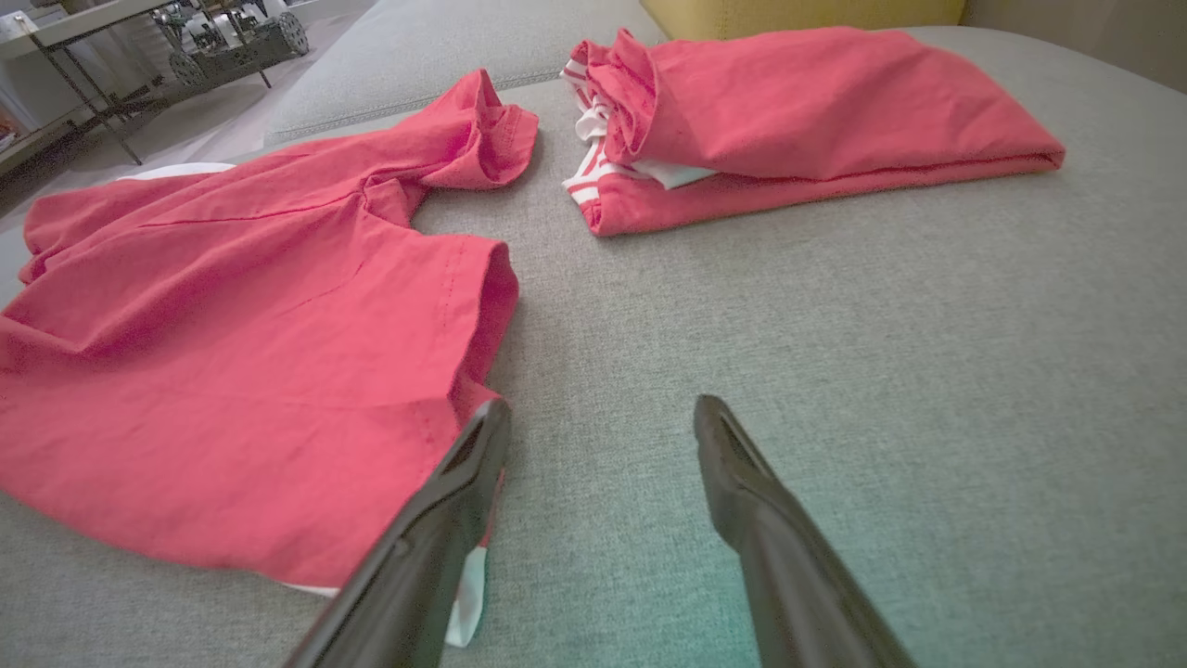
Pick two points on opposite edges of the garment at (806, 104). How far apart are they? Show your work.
Real span ≈ 20.2 cm
Edges: (585, 139), (987, 77)
Span in pixels = √((987 − 585)² + (139 − 77)²) = 407 px
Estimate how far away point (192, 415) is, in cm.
17.2
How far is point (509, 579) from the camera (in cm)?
13.8
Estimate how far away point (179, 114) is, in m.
2.030
